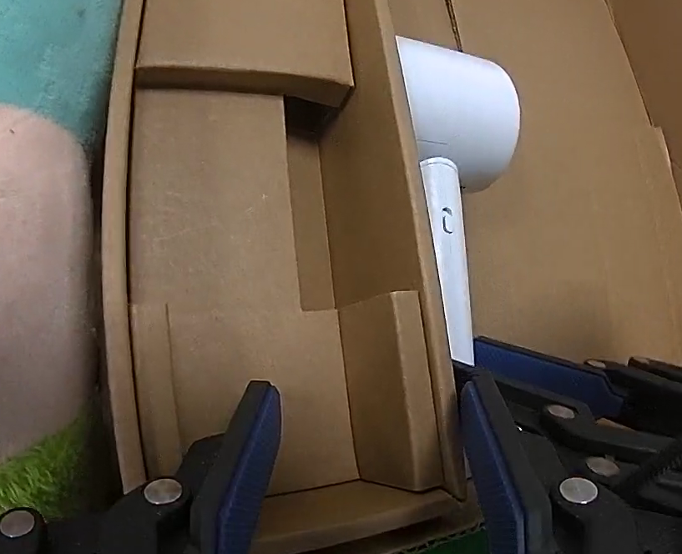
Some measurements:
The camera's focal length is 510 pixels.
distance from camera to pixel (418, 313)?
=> 5.3 inches
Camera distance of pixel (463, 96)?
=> 6.6 inches
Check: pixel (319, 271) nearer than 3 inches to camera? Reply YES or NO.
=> NO
